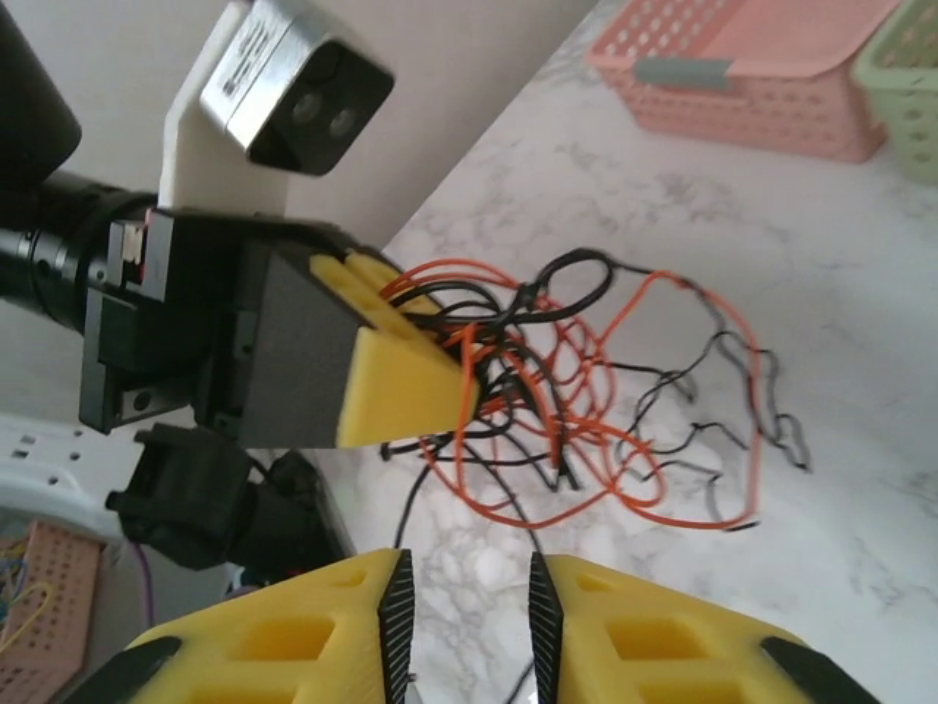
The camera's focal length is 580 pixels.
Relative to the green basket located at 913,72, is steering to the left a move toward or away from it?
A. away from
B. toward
A

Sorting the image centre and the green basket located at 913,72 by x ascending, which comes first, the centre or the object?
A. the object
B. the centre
B

